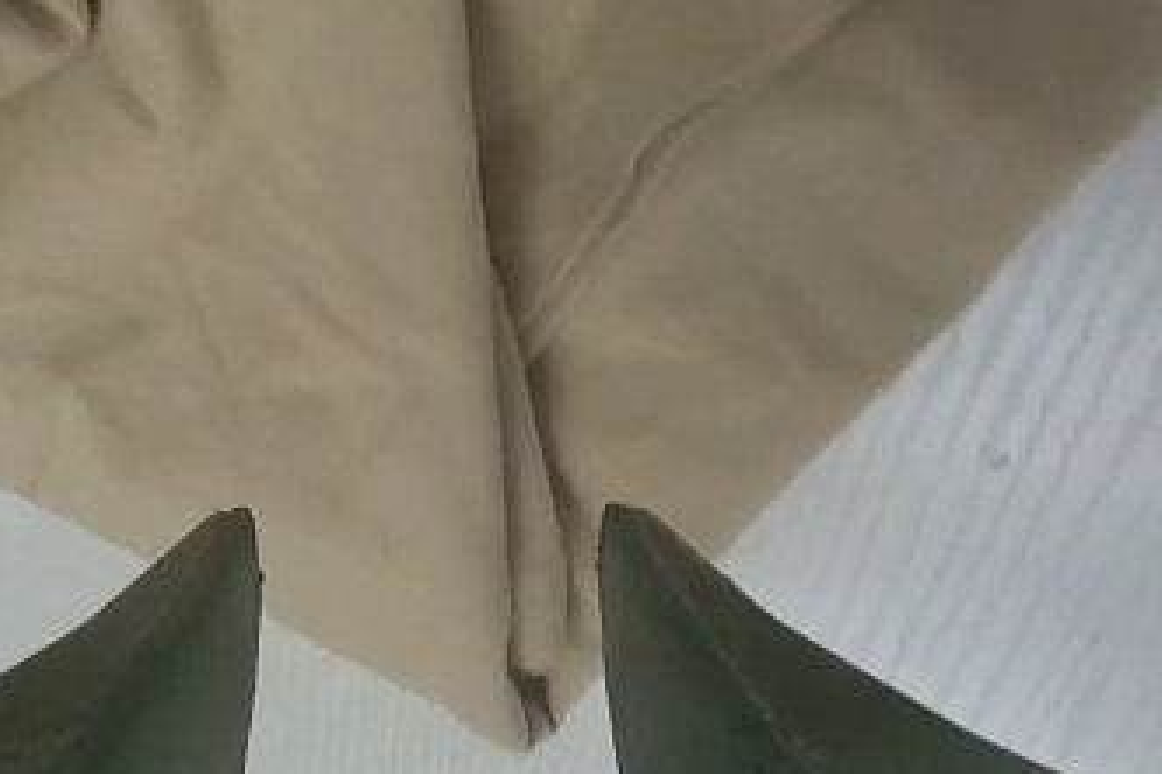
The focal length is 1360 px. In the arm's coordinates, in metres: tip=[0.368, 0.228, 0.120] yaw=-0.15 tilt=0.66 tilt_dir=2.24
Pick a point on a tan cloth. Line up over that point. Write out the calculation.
Tan cloth: at (477, 5)
Spot straight below the gripper: (751, 243)
Offset right in the image ≈ -0.048 m
Offset up in the image ≈ 0.038 m
Image right, in the arm's axes = (cos(yaw), sin(yaw)) = (cos(-0.15), sin(-0.15)) = (0.989, -0.149)
Image up, in the arm's axes = (-sin(yaw), cos(yaw)) = (0.149, 0.989)
Move = offset right * image right + offset up * image up = -0.048 * (0.989, -0.149) + 0.038 * (0.149, 0.989) = (-0.042, 0.045) m
Target = tip + move = (0.368, 0.228) + (-0.042, 0.045) = (0.326, 0.273) m
Length of the move = sqrt((-0.042)^2 + 0.045^2) = 0.062 m
Lined up before moving (within 0.02 m)? 0.062 >= 0.02, so no
